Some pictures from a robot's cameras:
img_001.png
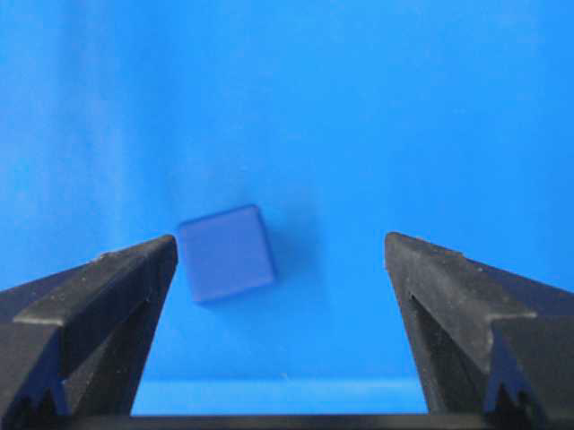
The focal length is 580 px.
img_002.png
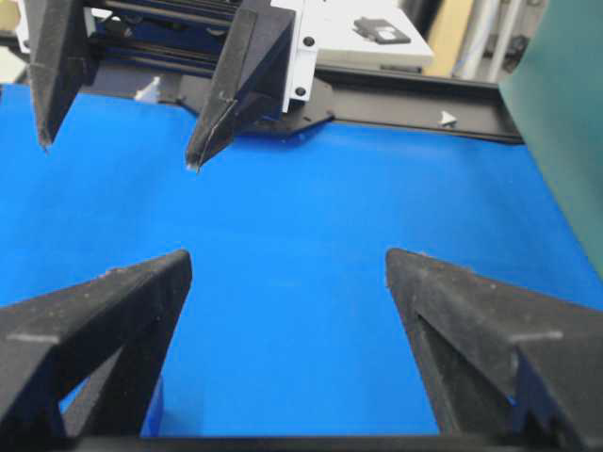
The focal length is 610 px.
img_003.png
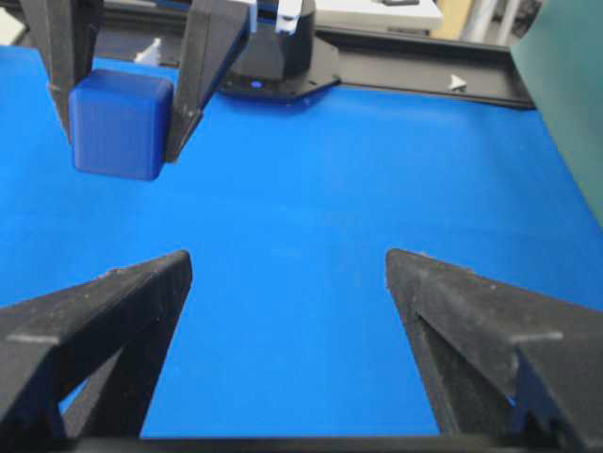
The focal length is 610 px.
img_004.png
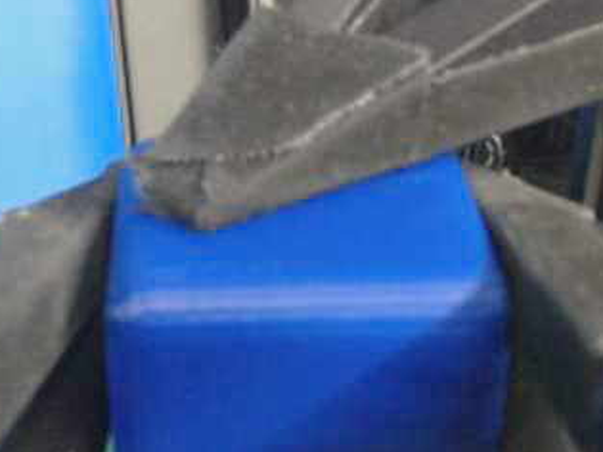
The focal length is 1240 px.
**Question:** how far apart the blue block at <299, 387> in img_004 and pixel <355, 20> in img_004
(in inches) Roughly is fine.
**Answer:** 2 inches.

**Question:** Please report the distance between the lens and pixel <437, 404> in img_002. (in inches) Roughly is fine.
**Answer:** 5 inches.

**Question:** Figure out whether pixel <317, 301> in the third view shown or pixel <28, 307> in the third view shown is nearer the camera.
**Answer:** Pixel <28, 307> in the third view shown.

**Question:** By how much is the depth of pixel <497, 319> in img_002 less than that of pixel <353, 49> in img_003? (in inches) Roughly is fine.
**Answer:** 29 inches.

